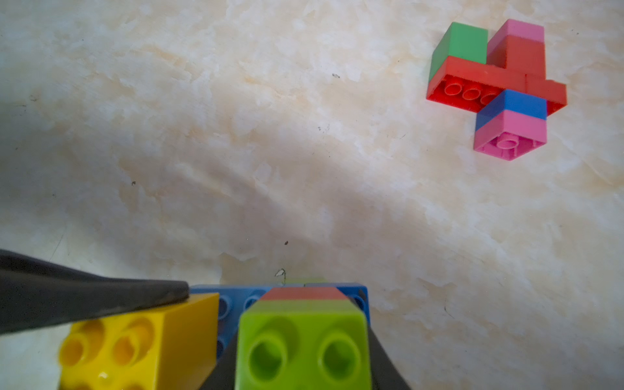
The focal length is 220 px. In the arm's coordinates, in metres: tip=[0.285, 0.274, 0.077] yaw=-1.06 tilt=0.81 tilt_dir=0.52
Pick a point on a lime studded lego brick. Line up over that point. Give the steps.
Lime studded lego brick: pixel (302, 340)
Where the gripper would land: (306, 295)
Error right in the picture ≈ 0.000 m
Error up in the picture ≈ 0.001 m
Picture right, in the arm's axes = (cos(yaw), sin(yaw)) = (cos(-1.06), sin(-1.06)) = (0.489, -0.872)
Picture up, in the arm's axes = (-sin(yaw), cos(yaw)) = (0.872, 0.489)
Move = error right × picture right + error up × picture up = 0.000 × (0.489, -0.872) + 0.001 × (0.872, 0.489) = (0.001, 0.000) m
Goal = tip + move = (0.285, 0.274) + (0.001, 0.000) = (0.286, 0.274) m
Length of the move = √(0.001² + 0.000²) = 0.001 m
Lined up before moving (within 0.02 m)? 0.001 < 0.02, so yes
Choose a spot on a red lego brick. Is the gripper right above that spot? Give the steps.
Red lego brick: pixel (466, 83)
Where the gripper would land: (306, 295)
Error right in the picture ≈ 0.136 m
Error up in the picture ≈ 0.155 m
Picture right, in the arm's axes = (cos(yaw), sin(yaw)) = (cos(-1.06), sin(-1.06)) = (0.489, -0.872)
Picture up, in the arm's axes = (-sin(yaw), cos(yaw)) = (0.872, 0.489)
Move = error right × picture right + error up × picture up = 0.136 × (0.489, -0.872) + 0.155 × (0.872, 0.489) = (0.202, -0.043) m
Goal = tip + move = (0.285, 0.274) + (0.202, -0.043) = (0.487, 0.231) m
Length of the move = √(0.202² + (-0.043)²) = 0.207 m
Lined up (within 0.02 m)? 0.207 ≥ 0.02, so no
